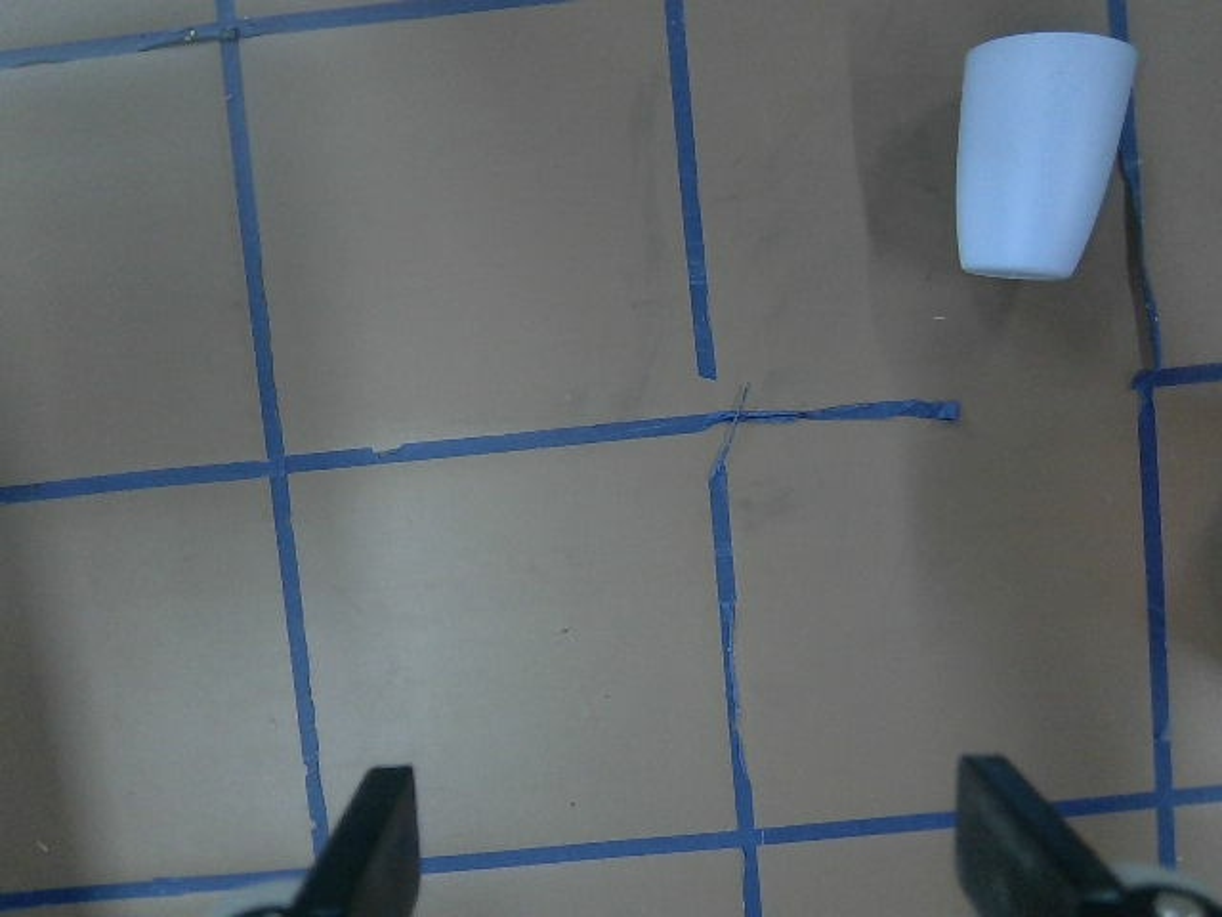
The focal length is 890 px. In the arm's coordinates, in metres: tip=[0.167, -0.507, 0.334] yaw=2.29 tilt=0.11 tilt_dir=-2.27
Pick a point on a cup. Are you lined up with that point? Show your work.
Cup: pixel (1045, 94)
Spot straight below the gripper: (649, 559)
Gap right in the picture ≈ 0.191 m
Gap up in the picture ≈ 0.224 m
Picture right, in the arm's axes = (cos(yaw), sin(yaw)) = (cos(2.29), sin(2.29)) = (-0.659, 0.752)
Picture up, in the arm's axes = (-sin(yaw), cos(yaw)) = (-0.752, -0.659)
Move = gap right * picture right + gap up * picture up = 0.191 * (-0.659, 0.752) + 0.224 * (-0.752, -0.659) = (-0.294, -0.004) m
Target = tip + move = (0.167, -0.507) + (-0.294, -0.004) = (-0.127, -0.511) m
Length of the move = sqrt((-0.294)^2 + (-0.004)^2) = 0.294 m
Lined up (within 0.02 m)? 0.294 >= 0.02, so no
